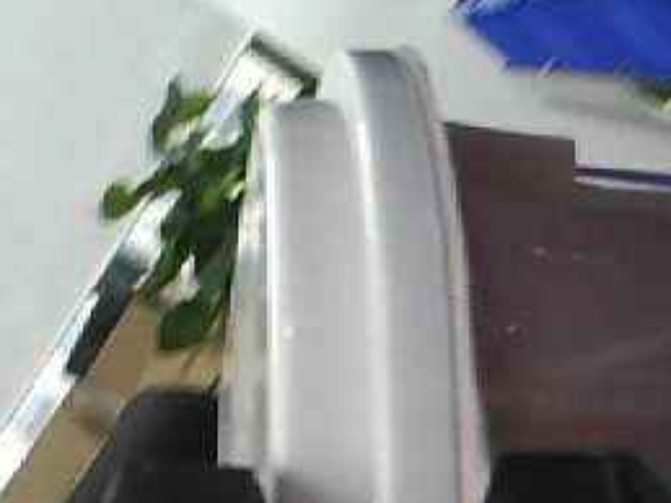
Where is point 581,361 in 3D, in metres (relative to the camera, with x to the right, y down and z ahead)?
(0.029, 0.013, 0.152)

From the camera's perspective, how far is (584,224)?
0.543 ft

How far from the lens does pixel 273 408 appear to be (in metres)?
0.116

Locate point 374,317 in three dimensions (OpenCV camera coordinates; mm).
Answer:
(4, 6, 116)

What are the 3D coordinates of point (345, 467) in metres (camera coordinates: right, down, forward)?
(0.001, 0.019, 0.113)

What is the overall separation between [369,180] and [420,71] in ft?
0.070

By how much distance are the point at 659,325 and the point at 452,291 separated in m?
0.049

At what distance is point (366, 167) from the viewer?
0.125m

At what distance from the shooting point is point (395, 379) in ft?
0.372

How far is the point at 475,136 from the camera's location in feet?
0.544

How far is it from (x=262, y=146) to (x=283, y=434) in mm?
35

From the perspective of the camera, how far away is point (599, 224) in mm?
167

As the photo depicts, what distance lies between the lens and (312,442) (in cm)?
11.4

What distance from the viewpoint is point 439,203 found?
122 millimetres

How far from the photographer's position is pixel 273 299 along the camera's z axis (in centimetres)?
12.0
